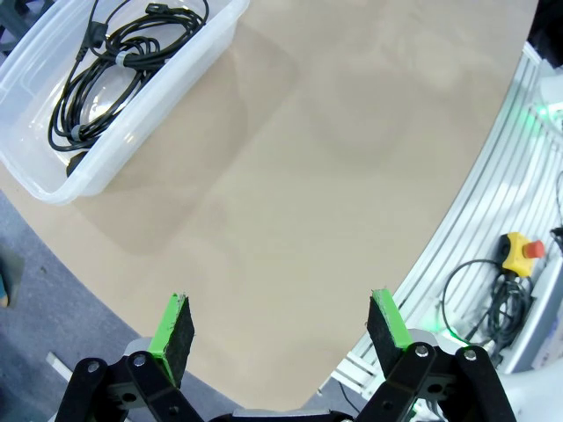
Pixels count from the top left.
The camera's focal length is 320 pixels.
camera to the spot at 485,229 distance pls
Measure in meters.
I'd estimate 0.593 meters.
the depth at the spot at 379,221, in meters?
0.410 meters or so.
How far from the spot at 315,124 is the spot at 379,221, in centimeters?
Somewhere around 15.3 centimeters.
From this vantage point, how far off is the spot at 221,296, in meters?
Roughly 0.383 meters.
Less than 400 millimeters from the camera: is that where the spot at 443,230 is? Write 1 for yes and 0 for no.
0
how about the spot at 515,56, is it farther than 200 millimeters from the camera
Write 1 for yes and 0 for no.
1
